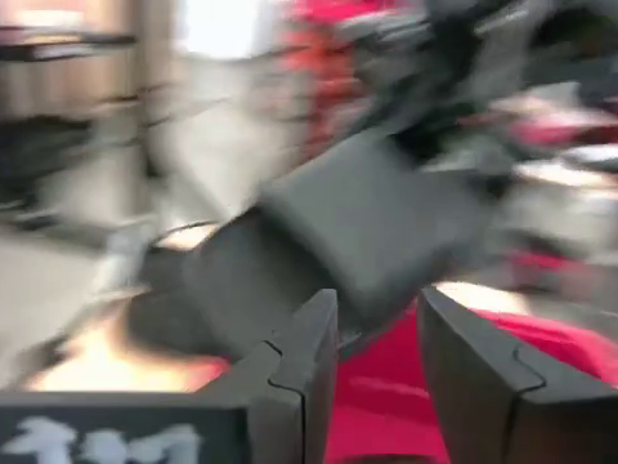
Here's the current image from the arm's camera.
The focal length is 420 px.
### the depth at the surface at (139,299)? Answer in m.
about 0.69 metres

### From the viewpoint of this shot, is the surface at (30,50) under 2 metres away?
no

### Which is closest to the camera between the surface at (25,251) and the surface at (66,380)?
the surface at (66,380)

